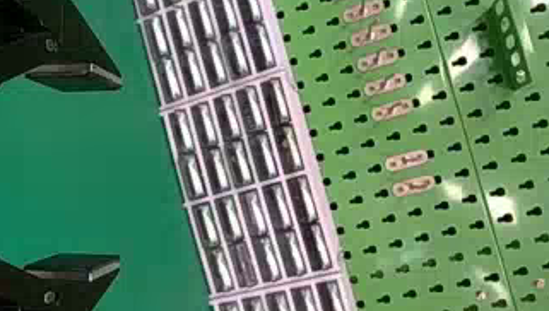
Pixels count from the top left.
The range from the camera to point (387, 50) is 70.3 centimetres.
Point (450, 279) lies at roughly 66.9 centimetres from the camera.
Depth-wise, point (313, 55) exceeds point (154, 117) by 12.4 centimetres.
Measured point to point, point (450, 279) and point (117, 217) are 58.4 centimetres apart.
The distance between the lens and point (385, 29) is 70.5 centimetres.
The camera sees point (365, 146) at a depth of 71.3 centimetres.
From where the picture was taken, point (117, 217) is about 45.4 centimetres away.
